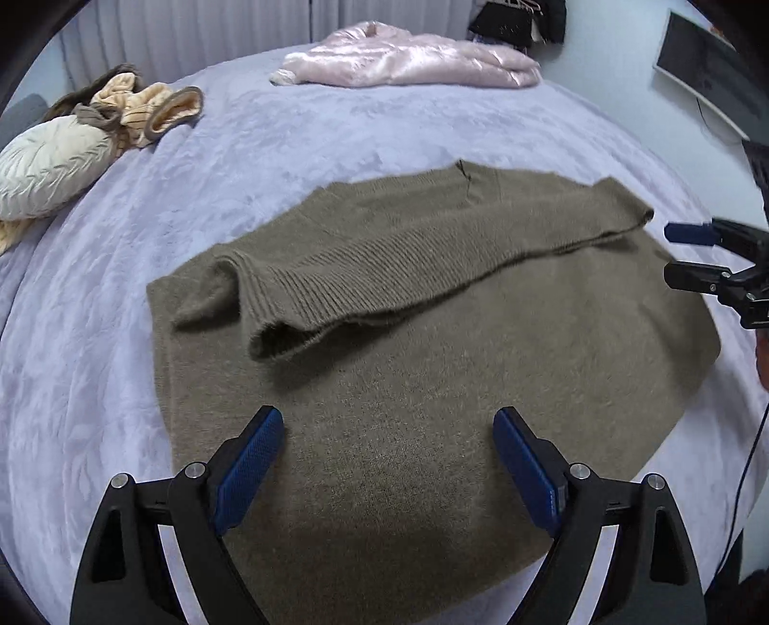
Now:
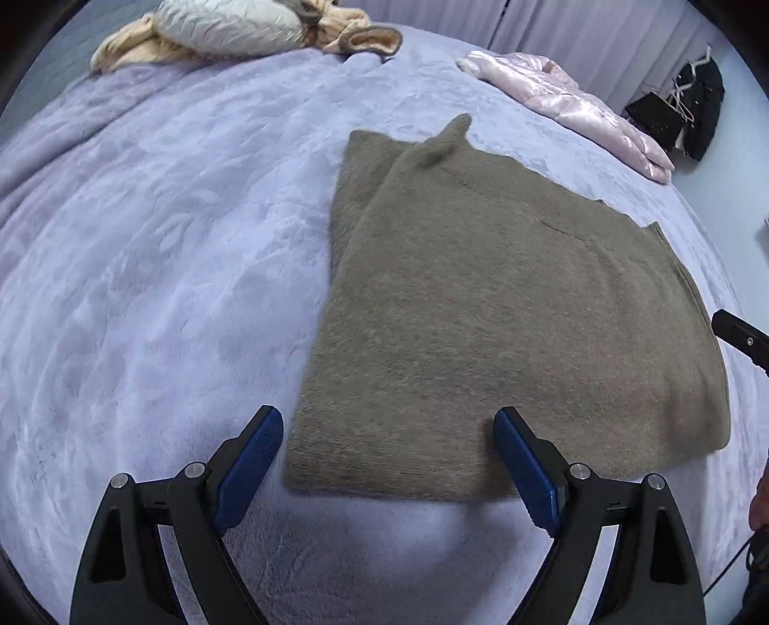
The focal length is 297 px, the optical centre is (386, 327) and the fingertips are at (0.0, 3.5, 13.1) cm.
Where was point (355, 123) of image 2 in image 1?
[155, 258]
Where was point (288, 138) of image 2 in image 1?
[107, 322]
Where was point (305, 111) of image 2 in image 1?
[112, 273]
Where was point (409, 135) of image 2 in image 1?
[213, 230]
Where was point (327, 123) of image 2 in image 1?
[133, 274]
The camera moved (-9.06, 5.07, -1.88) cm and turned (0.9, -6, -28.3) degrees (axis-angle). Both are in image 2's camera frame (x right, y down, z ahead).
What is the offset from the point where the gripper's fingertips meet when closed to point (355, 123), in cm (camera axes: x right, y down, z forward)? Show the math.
Same point in image 1: (155, 258)
Lens distortion: too large to triangulate
Depth by eye ≈ 22.0 cm
Right of the camera ≈ -2.8 cm
Down from the camera ≈ -18.3 cm
From the fingertips = (right, down, depth) - fingertips = (-2.8, -18.3, 22.0) - (0.0, 3.5, 13.1) = (-2.8, -21.8, 8.9) cm
If I closed now, would that point be between the fingertips? no
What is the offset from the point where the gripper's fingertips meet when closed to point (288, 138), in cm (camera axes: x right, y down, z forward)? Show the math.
Same point in image 1: (107, 322)
Lens distortion: too large to triangulate
Depth by eye ≈ 19.1 cm
Right of the camera ≈ -7.8 cm
Down from the camera ≈ -15.0 cm
From the fingertips = (right, down, depth) - fingertips = (-7.8, -15.0, 19.1) - (0.0, 3.5, 13.1) = (-7.8, -18.5, 6.0) cm
If I closed now, would that point be between the fingertips? no
